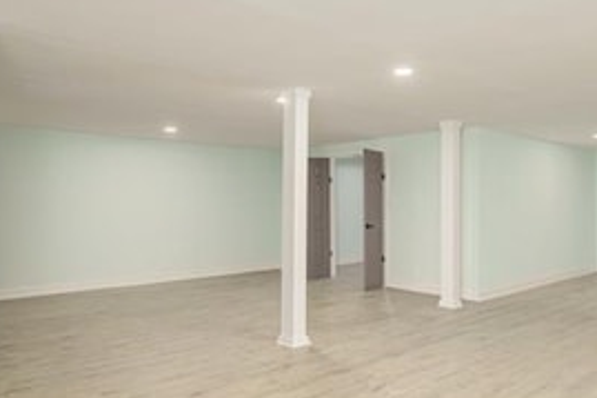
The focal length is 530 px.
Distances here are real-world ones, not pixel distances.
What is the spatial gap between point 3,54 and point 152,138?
4.68 metres

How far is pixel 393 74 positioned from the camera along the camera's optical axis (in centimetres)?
432

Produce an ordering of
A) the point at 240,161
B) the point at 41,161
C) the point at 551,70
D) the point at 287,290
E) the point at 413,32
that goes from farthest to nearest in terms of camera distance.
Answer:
the point at 240,161 > the point at 41,161 > the point at 287,290 > the point at 551,70 > the point at 413,32

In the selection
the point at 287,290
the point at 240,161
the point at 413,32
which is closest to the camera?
the point at 413,32

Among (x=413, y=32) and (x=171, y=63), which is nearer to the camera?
(x=413, y=32)

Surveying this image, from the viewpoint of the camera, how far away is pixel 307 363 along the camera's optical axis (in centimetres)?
433

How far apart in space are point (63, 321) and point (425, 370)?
13.2ft

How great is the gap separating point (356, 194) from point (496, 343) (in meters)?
6.43

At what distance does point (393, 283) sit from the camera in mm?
8073

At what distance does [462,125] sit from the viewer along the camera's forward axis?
6.82m

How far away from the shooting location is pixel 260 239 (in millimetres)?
9921

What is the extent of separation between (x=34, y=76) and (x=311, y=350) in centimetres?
333

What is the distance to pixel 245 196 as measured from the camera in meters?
9.74

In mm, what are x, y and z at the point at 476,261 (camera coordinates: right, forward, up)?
(2407, 6950, -838)

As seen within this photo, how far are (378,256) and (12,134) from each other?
17.7ft

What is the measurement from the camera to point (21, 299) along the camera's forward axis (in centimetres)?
729

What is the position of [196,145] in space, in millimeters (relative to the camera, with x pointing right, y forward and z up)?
(-1682, 9134, 893)

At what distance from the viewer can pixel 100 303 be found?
6980 millimetres

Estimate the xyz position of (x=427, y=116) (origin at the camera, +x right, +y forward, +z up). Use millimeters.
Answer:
(1578, 6312, 984)

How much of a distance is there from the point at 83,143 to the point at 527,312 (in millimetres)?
6512

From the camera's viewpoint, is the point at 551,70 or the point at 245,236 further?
the point at 245,236

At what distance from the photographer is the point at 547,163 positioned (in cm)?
835

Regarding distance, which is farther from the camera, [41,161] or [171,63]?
[41,161]
